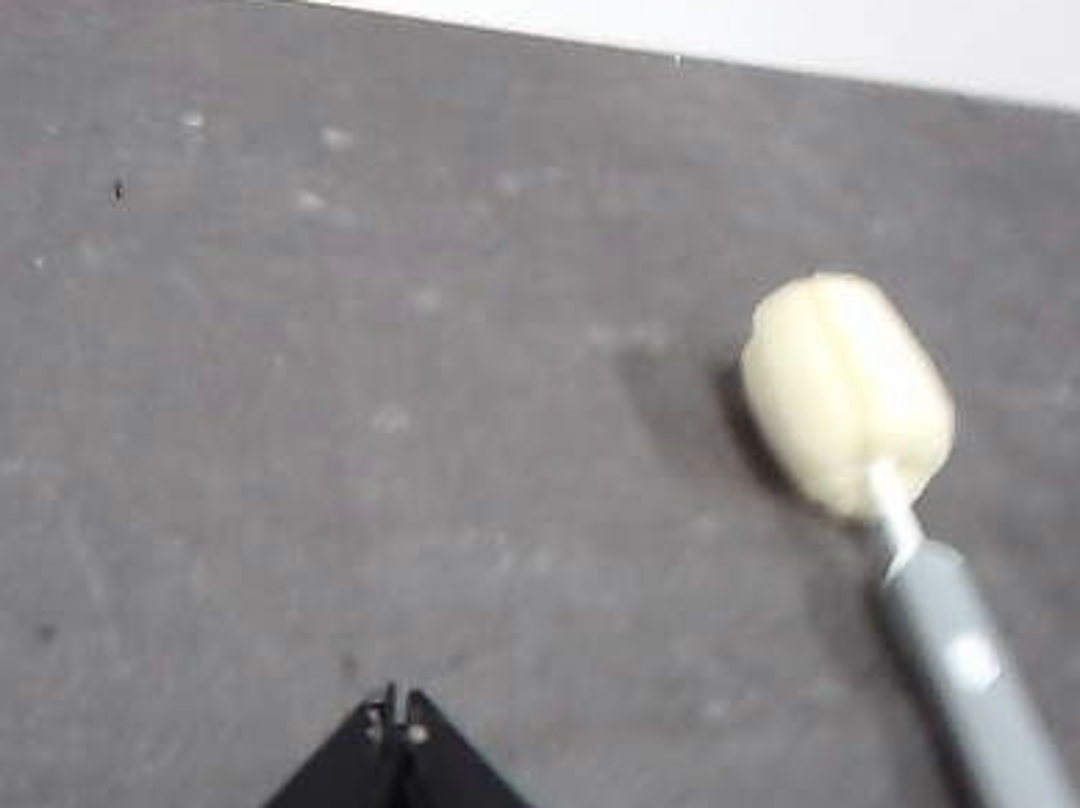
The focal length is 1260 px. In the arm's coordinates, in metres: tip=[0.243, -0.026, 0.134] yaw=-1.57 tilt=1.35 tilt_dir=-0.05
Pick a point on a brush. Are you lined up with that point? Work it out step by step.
Brush: pixel (917, 634)
Where the gripper would land, going straight down: below the image
Error right in the image: about 0.163 m
Error up in the image: about 0.166 m
Image right, in the arm's axes = (cos(yaw), sin(yaw)) = (cos(-1.57), sin(-1.57)) = (0.001, -1.000)
Image up, in the arm's axes = (-sin(yaw), cos(yaw)) = (1.000, 0.001)
Move = error right * image right + error up * image up = 0.163 * (0.001, -1.000) + 0.166 * (1.000, 0.001) = (0.166, -0.163) m
Target = tip + move = (0.243, -0.026) + (0.166, -0.163) = (0.409, -0.189) m
Length of the move = sqrt(0.166^2 + (-0.163)^2) = 0.233 m
Lined up (within 0.02 m)? 0.233 >= 0.02, so no
